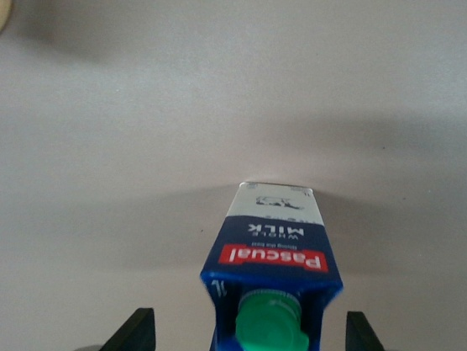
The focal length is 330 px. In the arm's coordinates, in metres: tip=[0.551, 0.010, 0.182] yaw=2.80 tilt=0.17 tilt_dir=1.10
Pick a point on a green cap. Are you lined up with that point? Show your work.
Green cap: at (271, 337)
Going straight down, the gripper lands at: (251, 328)
Offset right in the picture ≈ 0.011 m
Offset up in the picture ≈ 0.005 m (as if seen from straight overhead; perspective puts the point's pixel below the landing spot)
Picture right, in the arm's axes = (cos(yaw), sin(yaw)) = (cos(2.80), sin(2.80)) = (-0.942, 0.335)
Picture up, in the arm's axes = (-sin(yaw), cos(yaw)) = (-0.335, -0.942)
Move = offset right · picture right + offset up · picture up = 0.011 · (-0.942, 0.335) + 0.005 · (-0.335, -0.942) = (-0.012, -0.001) m
Goal = tip + move = (0.551, 0.010) + (-0.012, -0.001) = (0.539, 0.009) m
Distance to move = √((-0.012)² + (-0.001)²) = 0.012 m
Lined up (within 0.02 m)? 0.012 < 0.02, so yes
